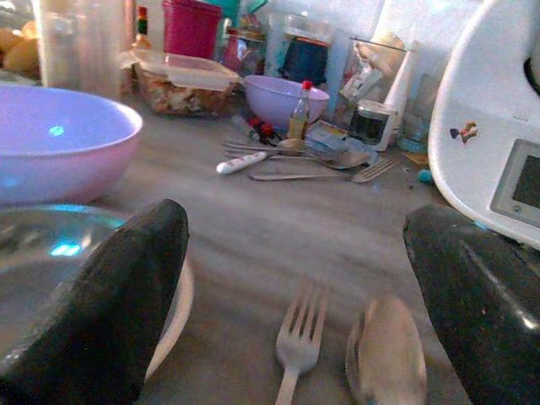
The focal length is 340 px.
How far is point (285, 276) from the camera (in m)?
0.226
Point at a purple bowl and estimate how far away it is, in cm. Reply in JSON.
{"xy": [272, 96], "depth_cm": 48.3}
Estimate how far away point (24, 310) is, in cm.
15.9
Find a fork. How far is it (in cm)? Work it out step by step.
Pixel: (299, 337)
Opposite edges: (276, 342), (319, 349)
Span in the image = √((319 - 276)² + (349 - 342)²) = 44 px
Real span ≈ 2.3 cm
Depth = focal length × real span / span in the image = 340 × 2.3 / 44 = 17.8 cm
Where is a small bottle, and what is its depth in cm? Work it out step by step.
Pixel: (299, 122)
Opposite edges: (297, 138), (305, 80)
Span in the image = √((305 - 297)² + (138 - 80)²) = 59 px
Real span ≈ 7.5 cm
Depth = focal length × real span / span in the image = 340 × 7.5 / 59 = 43.2 cm
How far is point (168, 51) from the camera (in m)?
0.564
